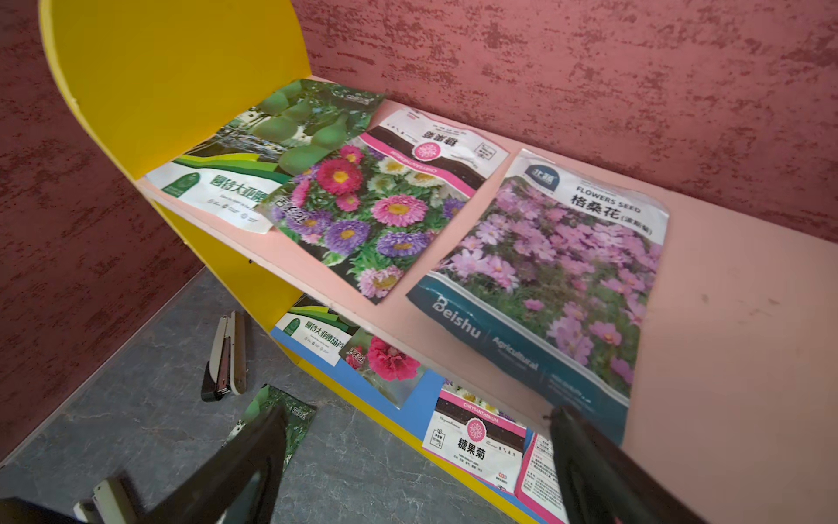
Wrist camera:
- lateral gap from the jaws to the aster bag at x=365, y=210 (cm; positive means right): -3.5
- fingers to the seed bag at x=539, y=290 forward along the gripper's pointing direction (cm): 7.6
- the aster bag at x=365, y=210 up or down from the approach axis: up
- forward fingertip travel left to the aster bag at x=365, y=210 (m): 0.133
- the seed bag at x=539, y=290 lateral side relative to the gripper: right
